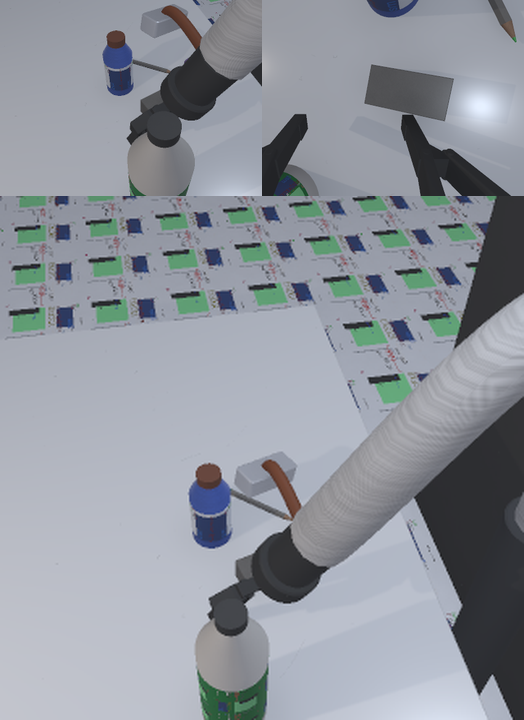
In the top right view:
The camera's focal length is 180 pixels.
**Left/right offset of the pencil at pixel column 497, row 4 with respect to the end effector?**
Right by 4.5 inches.

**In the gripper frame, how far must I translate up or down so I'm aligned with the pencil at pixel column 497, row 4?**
Up by 3.8 inches.

